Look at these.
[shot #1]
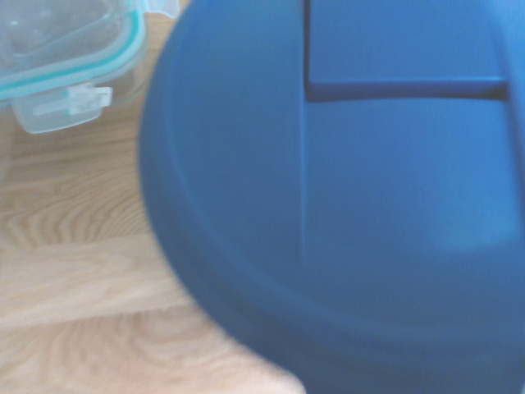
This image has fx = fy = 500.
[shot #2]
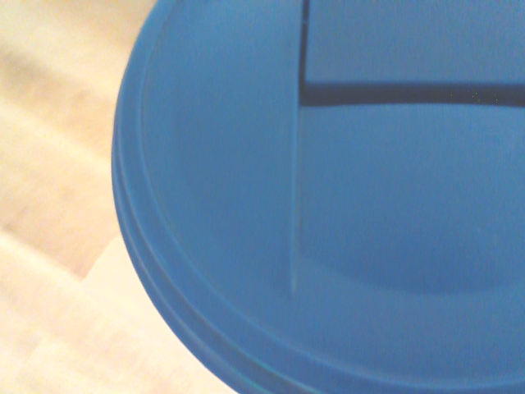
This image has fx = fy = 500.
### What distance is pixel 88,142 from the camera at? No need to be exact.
Somewhere near 43 centimeters.

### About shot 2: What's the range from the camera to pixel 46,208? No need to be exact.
Maybe 41 centimeters.

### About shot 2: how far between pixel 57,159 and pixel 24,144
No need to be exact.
~3 centimeters

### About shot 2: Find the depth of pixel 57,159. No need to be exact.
The depth is 42 centimeters.

